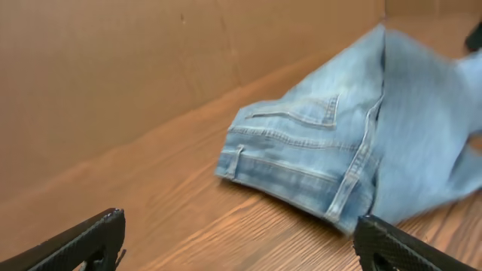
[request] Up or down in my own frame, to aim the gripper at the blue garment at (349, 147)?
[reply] down
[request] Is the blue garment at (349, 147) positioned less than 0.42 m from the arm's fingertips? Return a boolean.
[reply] true
